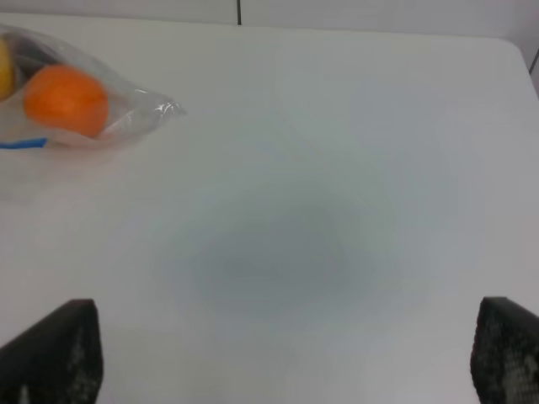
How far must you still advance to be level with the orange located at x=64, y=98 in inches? 14.4 inches
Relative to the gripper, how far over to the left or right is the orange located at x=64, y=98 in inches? Left: 7.4 inches
